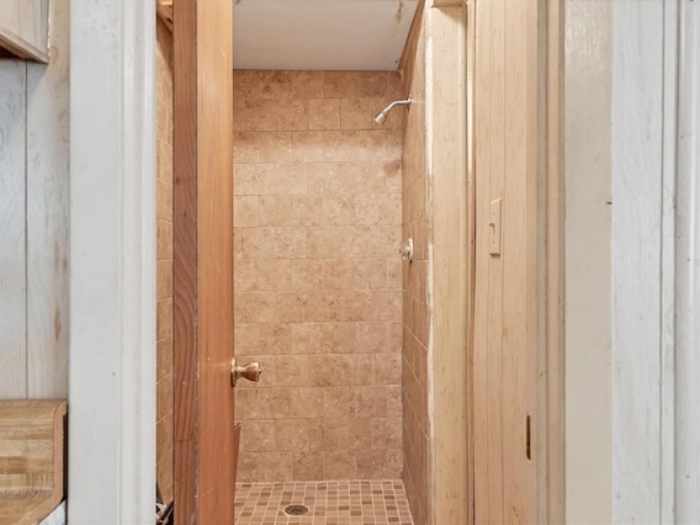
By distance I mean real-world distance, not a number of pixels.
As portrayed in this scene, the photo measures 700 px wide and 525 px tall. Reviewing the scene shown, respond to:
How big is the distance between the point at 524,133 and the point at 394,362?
2224mm

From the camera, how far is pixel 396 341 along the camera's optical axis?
10.4 feet

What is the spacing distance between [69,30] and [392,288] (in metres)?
2.60

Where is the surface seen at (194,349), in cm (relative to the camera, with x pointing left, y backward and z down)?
(29, -101, 16)

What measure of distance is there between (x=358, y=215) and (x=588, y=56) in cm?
248

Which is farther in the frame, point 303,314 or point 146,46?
point 303,314

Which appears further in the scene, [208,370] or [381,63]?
[381,63]

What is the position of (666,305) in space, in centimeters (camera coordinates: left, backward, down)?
(-40, -69, 5)

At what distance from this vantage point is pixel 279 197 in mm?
3178

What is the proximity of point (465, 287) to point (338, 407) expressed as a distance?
1.52 meters

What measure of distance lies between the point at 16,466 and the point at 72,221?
0.97 ft

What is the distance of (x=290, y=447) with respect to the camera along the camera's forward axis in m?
3.18

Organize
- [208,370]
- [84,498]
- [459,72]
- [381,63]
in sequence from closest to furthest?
[84,498] → [208,370] → [459,72] → [381,63]

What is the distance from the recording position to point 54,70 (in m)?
0.69

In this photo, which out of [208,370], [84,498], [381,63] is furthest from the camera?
[381,63]

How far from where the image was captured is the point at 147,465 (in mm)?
709

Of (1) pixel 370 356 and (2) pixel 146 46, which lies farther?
(1) pixel 370 356

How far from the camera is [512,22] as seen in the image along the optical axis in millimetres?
1203

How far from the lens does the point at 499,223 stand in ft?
4.31

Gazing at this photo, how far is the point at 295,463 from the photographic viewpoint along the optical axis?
318 centimetres

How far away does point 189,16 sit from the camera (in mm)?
999

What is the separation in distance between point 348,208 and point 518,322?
2102 mm

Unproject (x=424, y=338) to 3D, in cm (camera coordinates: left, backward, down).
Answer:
(-30, -221, 31)
